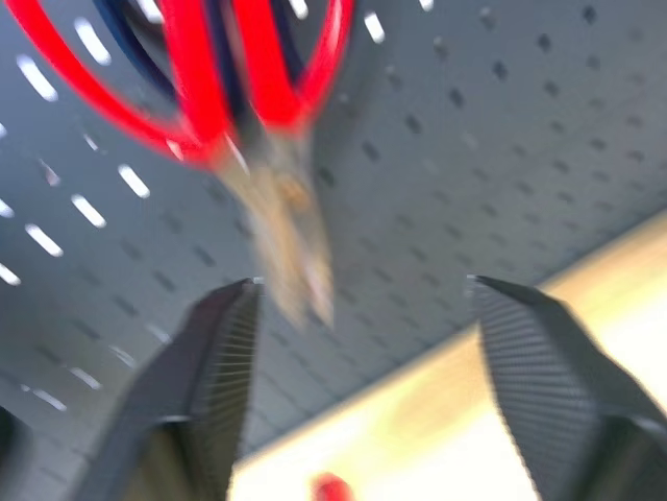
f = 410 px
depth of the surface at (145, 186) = 6.7 inches
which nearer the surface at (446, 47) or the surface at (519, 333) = the surface at (519, 333)
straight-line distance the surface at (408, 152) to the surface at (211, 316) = 5.6 inches
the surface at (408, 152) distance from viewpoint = 7.7 inches
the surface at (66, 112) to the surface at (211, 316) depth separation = 2.7 inches
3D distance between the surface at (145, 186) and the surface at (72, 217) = 1.3 inches
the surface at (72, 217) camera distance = 6.8 inches
